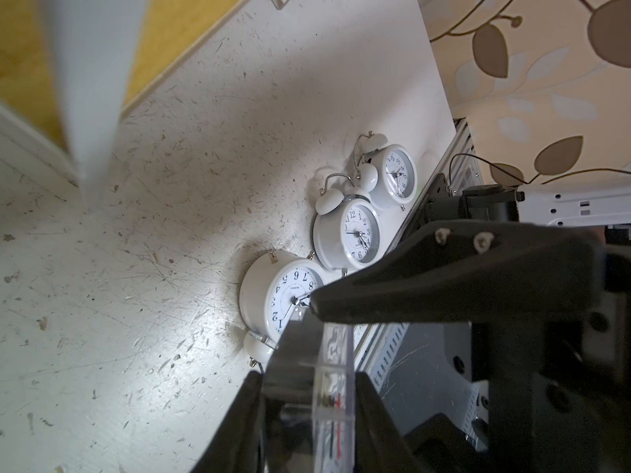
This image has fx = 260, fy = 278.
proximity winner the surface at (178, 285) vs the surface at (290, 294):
The surface at (178, 285).
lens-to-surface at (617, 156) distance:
56 centimetres.
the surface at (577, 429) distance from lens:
9 centimetres.
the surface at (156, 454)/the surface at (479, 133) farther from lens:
The surface at (479, 133).
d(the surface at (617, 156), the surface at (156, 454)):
89 centimetres.
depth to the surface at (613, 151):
56 centimetres.
